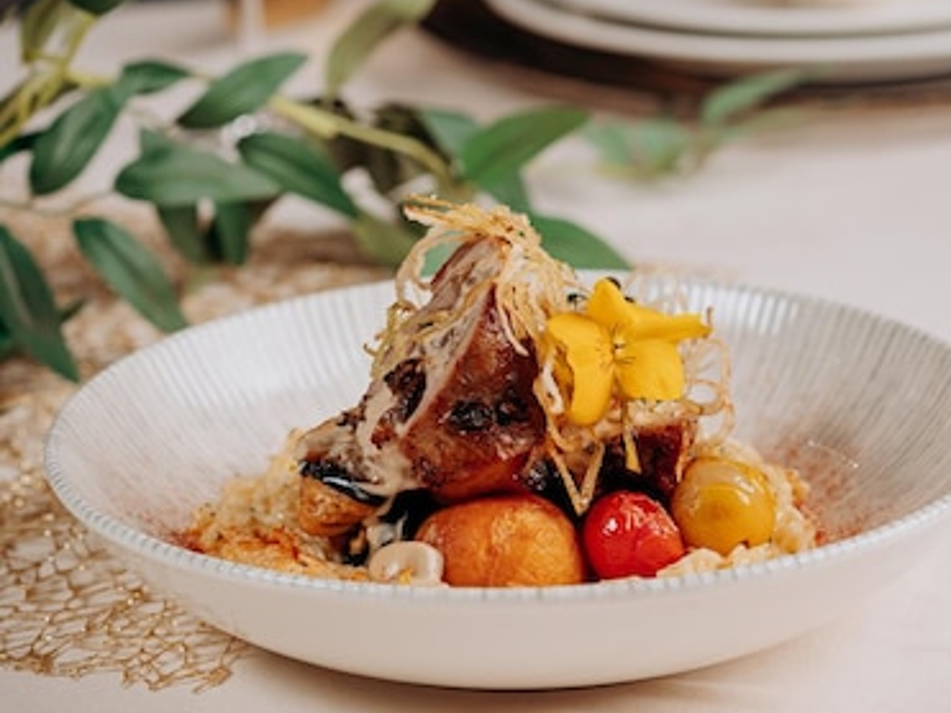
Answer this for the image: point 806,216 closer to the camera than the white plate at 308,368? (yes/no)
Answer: No.
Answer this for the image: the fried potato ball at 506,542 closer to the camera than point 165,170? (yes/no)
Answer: Yes.
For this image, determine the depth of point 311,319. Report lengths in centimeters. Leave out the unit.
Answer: 100.6
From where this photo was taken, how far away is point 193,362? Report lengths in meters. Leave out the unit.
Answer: 0.977
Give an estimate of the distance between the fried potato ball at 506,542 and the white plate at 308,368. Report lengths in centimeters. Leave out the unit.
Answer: 14.7
